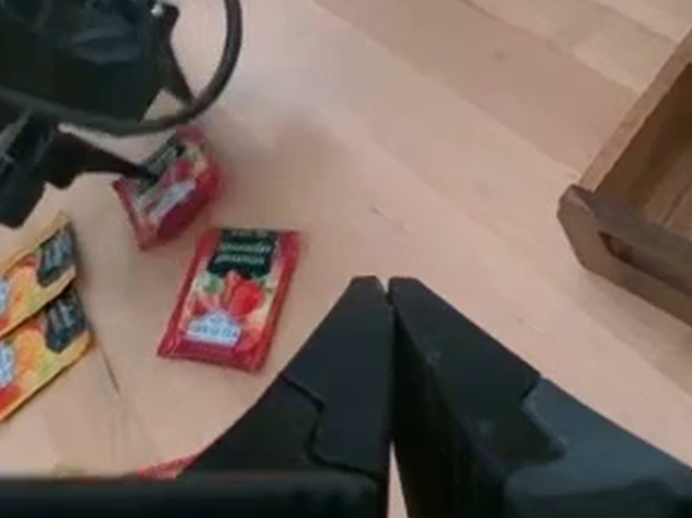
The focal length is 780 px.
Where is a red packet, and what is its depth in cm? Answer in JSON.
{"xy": [229, 300], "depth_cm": 40.2}
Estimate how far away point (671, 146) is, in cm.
31.4
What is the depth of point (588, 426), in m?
0.066
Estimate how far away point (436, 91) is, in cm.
41.7
